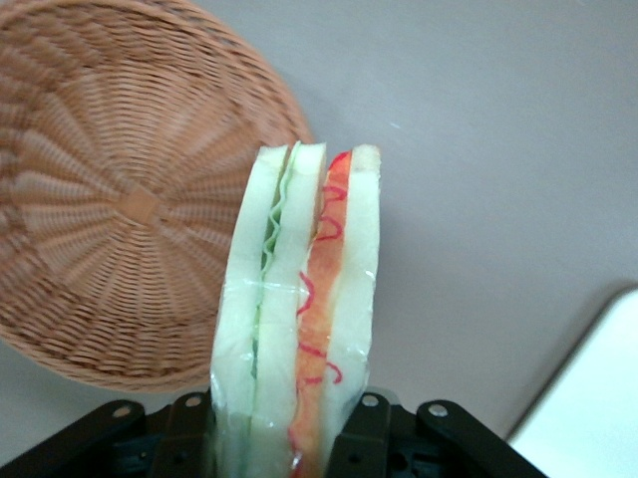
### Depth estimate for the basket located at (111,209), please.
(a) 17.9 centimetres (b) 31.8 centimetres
(b) 31.8 centimetres

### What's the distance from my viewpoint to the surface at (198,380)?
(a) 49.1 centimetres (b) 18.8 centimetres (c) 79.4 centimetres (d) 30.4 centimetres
(d) 30.4 centimetres

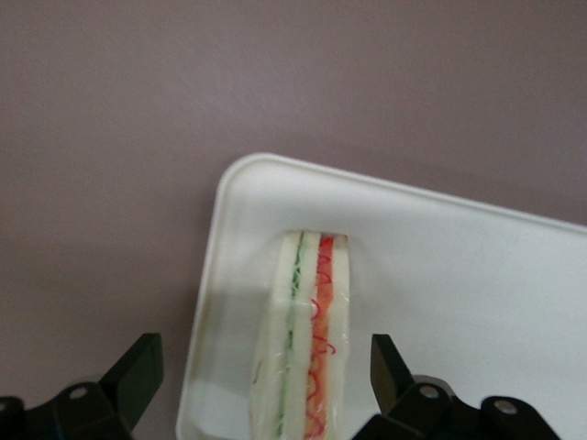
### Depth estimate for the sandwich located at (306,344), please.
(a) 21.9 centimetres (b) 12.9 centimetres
(a) 21.9 centimetres

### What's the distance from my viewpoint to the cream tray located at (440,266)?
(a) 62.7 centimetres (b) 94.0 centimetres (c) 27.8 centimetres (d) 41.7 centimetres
(c) 27.8 centimetres

